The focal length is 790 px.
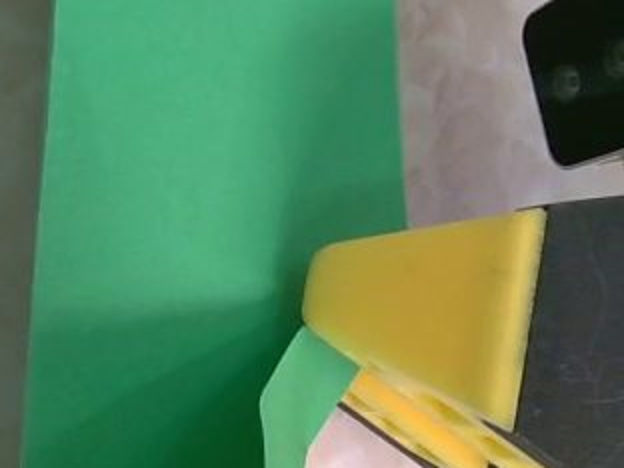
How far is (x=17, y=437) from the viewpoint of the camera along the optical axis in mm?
133

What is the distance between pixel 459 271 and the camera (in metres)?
0.11

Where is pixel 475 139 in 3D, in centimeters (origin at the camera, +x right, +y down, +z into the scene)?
(4.9, -2.8, 24.1)

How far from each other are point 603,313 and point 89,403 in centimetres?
7.2

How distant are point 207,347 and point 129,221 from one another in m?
0.02

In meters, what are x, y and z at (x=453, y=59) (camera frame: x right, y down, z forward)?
(0.040, -0.050, 0.230)

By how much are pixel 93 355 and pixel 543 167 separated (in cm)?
20.2

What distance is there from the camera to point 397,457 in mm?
219

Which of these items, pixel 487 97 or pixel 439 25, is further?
pixel 487 97

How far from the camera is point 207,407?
122 millimetres

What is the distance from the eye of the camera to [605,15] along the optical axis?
16.6cm

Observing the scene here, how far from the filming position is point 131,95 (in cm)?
12.0

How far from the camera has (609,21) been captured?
0.541 ft

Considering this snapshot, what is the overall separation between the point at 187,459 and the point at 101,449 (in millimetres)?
14

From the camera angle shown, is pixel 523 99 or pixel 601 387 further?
pixel 523 99

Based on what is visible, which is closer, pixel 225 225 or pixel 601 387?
pixel 601 387

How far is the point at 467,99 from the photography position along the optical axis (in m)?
0.24
